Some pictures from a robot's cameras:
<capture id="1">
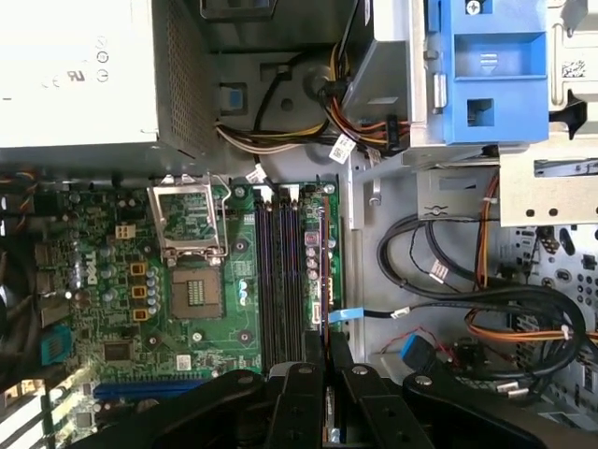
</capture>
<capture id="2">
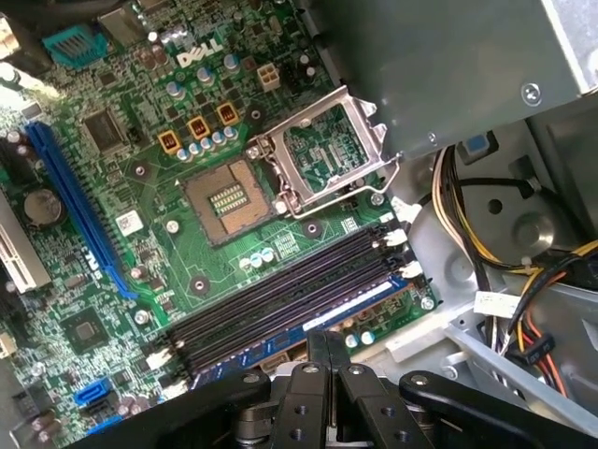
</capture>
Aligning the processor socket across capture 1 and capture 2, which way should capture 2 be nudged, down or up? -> down
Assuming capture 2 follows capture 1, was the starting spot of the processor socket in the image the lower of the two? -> yes
